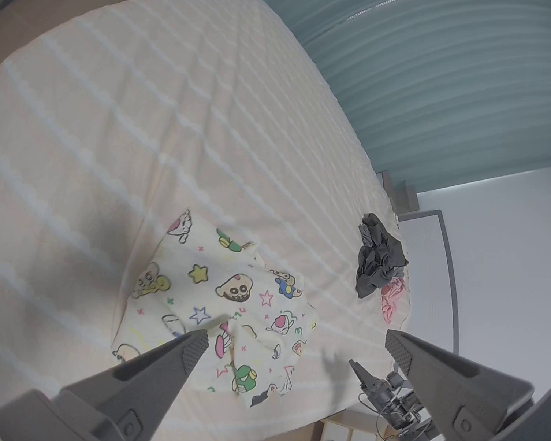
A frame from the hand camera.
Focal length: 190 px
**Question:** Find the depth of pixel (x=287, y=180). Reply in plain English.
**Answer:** It's about 17.7 inches away.

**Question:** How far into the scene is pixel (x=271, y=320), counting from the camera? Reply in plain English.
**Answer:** Approximately 10.0 inches.

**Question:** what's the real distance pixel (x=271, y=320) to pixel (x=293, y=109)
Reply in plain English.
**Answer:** About 23.3 inches, straight-line.

